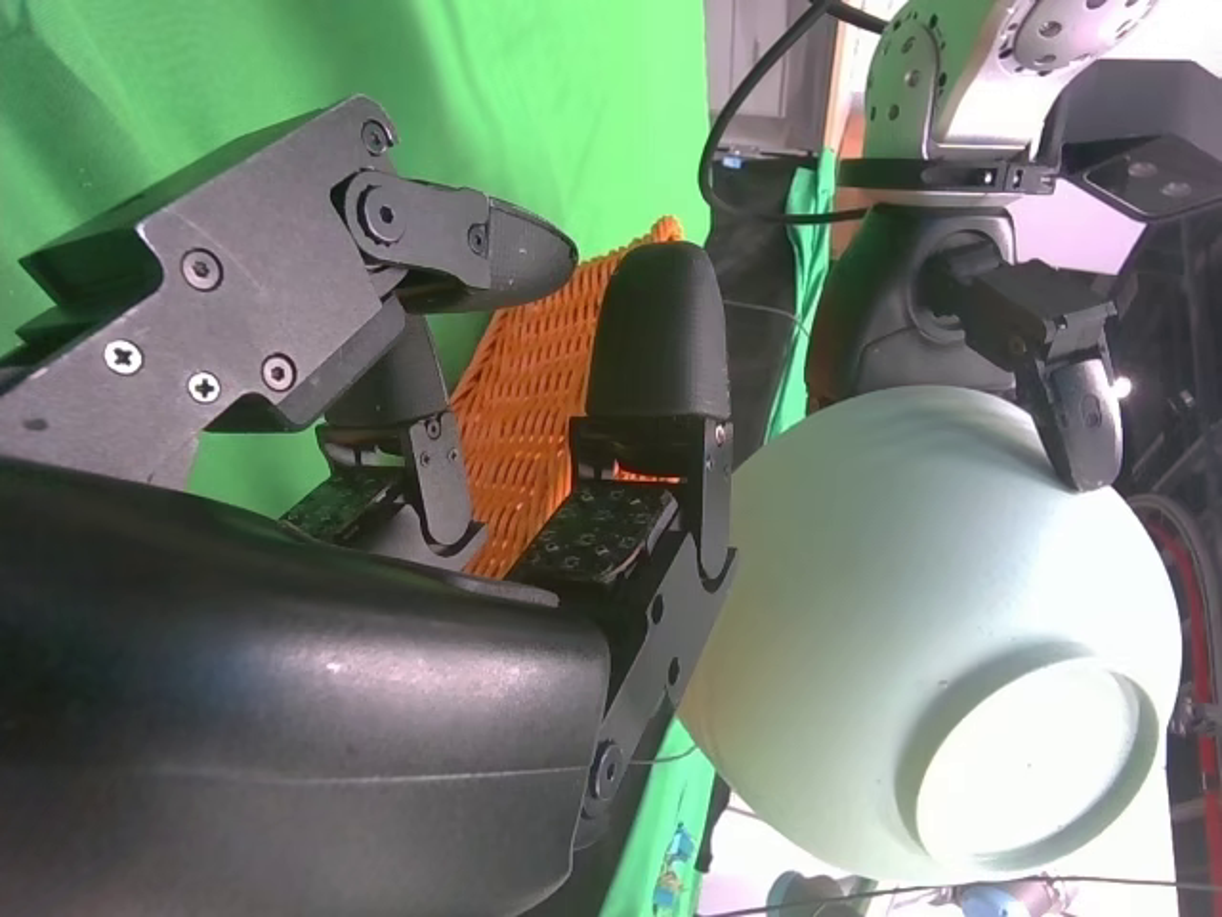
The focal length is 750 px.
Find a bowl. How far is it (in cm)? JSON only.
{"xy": [936, 652], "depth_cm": 21.2}
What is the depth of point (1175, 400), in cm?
416.0
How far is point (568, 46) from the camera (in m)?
0.431
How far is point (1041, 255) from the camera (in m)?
2.444
